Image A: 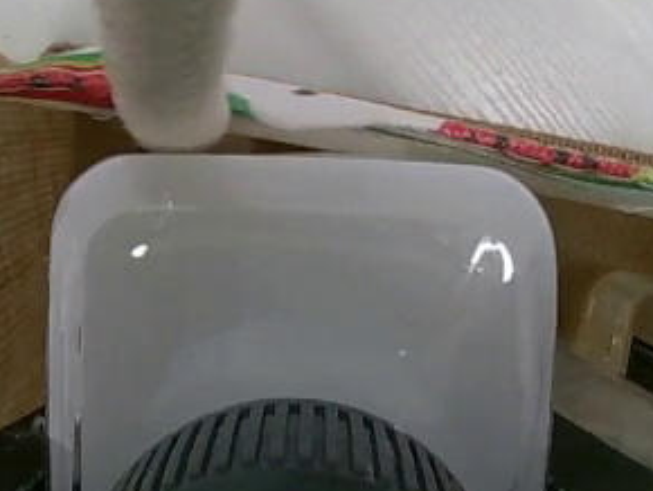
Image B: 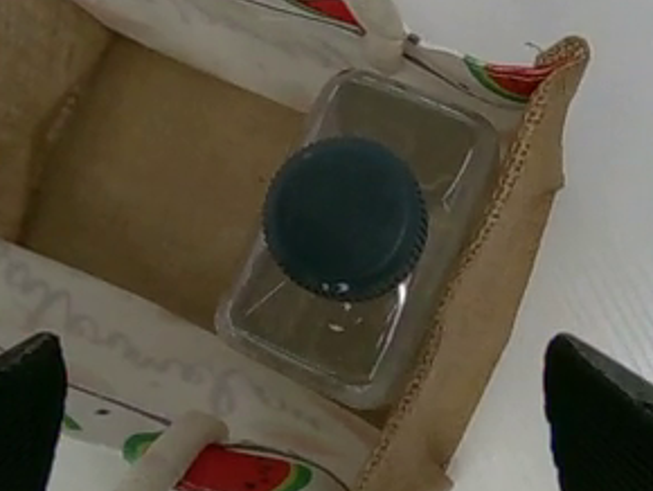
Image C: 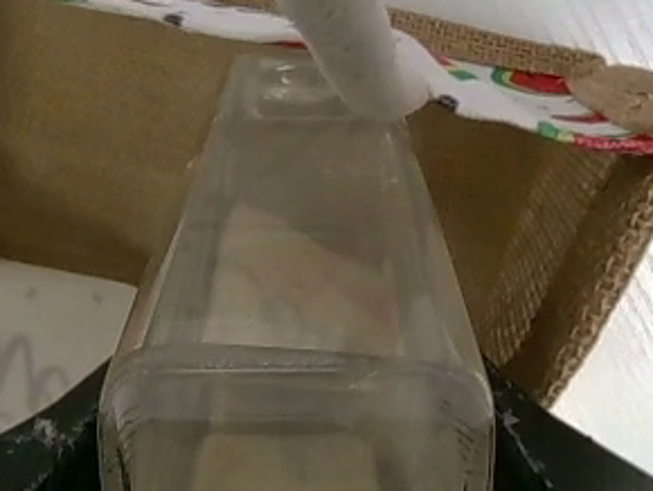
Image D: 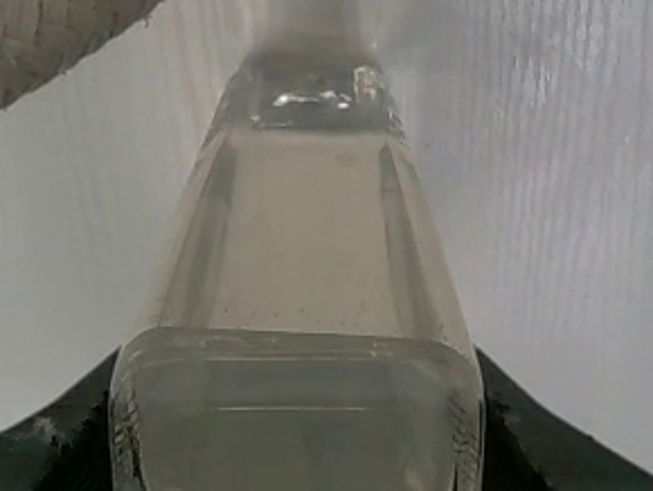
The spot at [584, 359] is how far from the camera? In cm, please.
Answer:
28.4 centimeters
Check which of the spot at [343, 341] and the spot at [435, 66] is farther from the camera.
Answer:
The spot at [435, 66]
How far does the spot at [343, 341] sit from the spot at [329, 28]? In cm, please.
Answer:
15.7 centimeters
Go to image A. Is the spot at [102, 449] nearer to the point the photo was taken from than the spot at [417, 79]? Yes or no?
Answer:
Yes
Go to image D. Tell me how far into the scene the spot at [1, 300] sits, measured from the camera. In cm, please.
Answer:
28.4 centimeters
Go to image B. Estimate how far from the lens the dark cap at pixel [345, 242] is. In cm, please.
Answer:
18.8 centimeters
